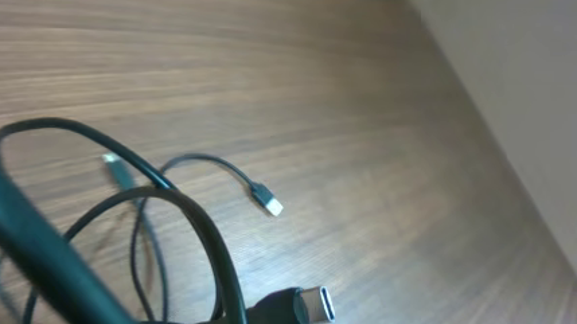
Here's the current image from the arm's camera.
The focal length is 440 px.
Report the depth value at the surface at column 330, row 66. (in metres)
0.584
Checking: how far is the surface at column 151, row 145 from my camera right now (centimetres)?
33.7
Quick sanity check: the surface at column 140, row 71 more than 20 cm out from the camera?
yes
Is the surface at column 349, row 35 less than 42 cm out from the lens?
no
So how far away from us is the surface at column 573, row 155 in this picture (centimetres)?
83.0
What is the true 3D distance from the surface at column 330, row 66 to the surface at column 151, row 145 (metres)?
0.315
